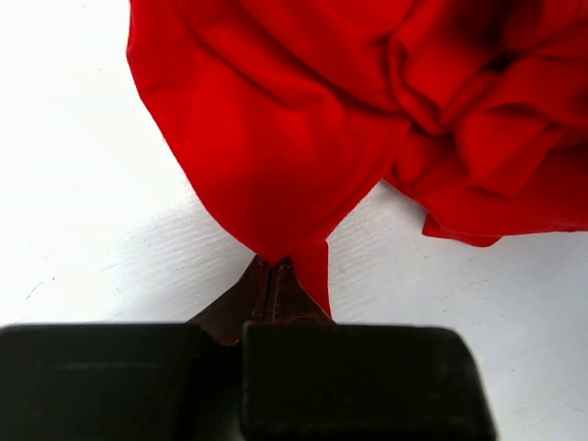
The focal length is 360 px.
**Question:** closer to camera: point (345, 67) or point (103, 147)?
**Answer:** Point (345, 67).

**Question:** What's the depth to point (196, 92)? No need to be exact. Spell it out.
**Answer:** Fifteen centimetres.

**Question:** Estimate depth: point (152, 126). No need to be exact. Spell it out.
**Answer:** Sixteen centimetres.

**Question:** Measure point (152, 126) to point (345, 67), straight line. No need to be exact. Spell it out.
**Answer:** Nine centimetres.

